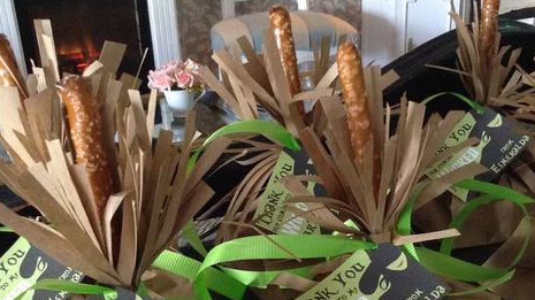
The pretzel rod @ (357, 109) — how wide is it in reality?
1.4 cm.
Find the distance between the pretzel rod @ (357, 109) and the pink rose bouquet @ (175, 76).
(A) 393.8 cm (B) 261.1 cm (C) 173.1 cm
C
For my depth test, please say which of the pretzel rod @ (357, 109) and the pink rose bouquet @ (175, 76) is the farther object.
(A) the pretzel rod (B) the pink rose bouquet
B
